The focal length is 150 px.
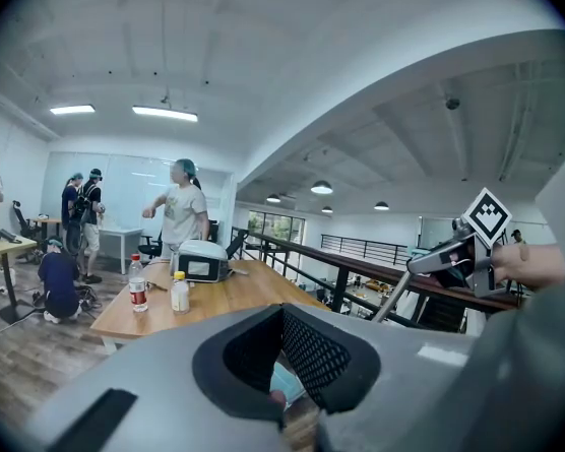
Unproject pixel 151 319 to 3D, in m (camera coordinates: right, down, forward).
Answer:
(-0.490, 0.352, 0.420)

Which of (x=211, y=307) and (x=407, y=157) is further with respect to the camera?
(x=407, y=157)

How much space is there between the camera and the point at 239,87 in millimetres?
2262

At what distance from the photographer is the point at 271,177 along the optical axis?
640.7 cm

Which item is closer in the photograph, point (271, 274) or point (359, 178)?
point (271, 274)

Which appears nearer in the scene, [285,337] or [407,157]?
[285,337]

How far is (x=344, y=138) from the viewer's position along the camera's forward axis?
333.0cm

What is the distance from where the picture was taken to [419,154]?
3.124m

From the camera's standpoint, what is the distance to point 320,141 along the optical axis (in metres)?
3.550

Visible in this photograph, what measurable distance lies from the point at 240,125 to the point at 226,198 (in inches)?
76.59

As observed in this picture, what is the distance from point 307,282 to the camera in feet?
26.537

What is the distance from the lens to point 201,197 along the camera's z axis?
1285mm

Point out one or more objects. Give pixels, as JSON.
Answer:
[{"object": "teal pan", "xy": [286, 384]}]

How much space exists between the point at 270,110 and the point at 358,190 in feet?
17.870

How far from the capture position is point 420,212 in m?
4.458

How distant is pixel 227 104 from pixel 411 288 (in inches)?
157.81

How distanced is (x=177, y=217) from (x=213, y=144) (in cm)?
304.1

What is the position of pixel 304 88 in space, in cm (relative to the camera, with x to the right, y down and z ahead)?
(26.4, -166.2, 148.6)
